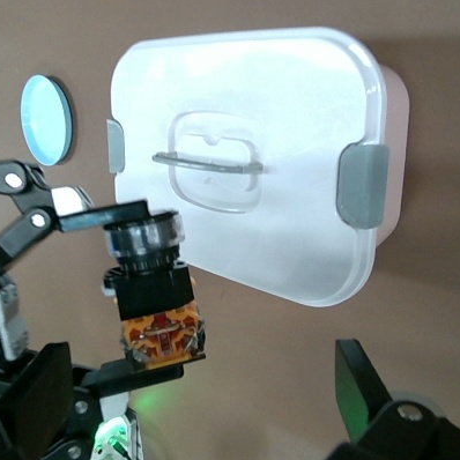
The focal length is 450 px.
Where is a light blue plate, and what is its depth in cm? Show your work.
Location: (46, 109)
Opposite edges: (46, 78), (46, 165)
Apparent size = 165 - 78 = 87 px
Physical size ~ 18.7 cm
Distance from the camera = focal length * physical size / apparent size = 450 * 18.7 / 87 = 96.7 cm
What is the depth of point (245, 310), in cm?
66.2
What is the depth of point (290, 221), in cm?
39.6
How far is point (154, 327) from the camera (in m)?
0.208
